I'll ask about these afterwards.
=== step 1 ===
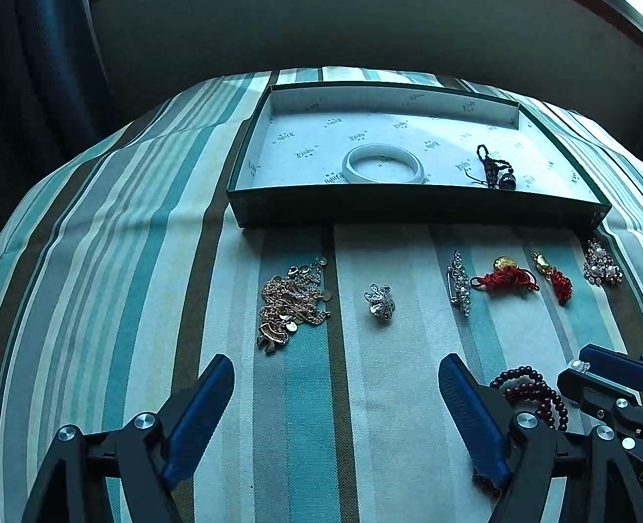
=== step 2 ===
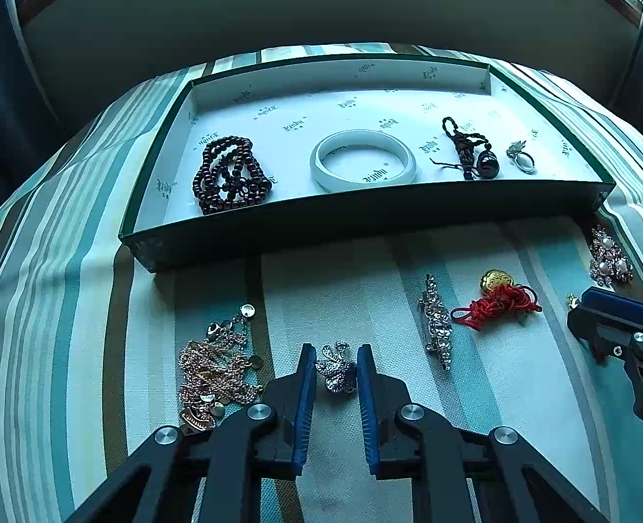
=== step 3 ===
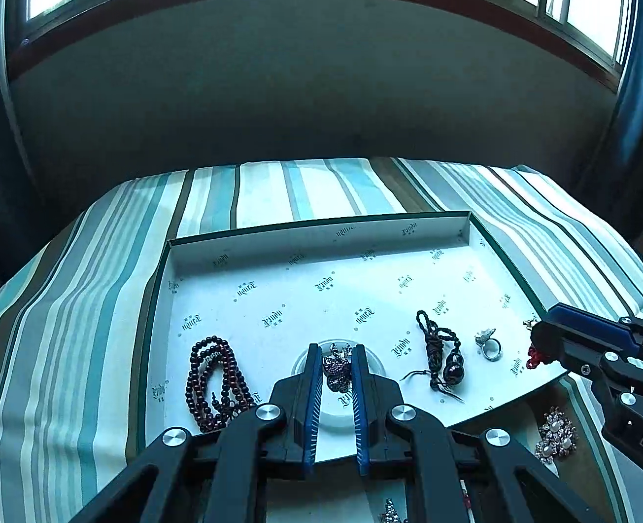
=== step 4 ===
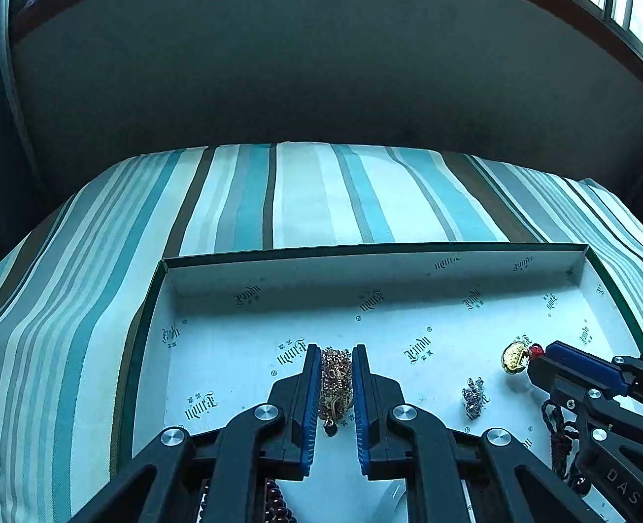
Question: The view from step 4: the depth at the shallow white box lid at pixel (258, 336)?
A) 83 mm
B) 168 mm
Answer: B

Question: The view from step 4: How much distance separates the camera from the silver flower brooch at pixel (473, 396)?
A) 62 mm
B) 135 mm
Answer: B

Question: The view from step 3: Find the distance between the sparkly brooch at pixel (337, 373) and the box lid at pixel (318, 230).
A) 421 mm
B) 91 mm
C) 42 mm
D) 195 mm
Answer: D

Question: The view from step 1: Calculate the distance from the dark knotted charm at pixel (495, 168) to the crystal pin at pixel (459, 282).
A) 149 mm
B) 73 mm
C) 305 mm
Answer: A

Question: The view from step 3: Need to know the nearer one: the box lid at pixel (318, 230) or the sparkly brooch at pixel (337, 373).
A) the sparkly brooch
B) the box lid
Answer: A

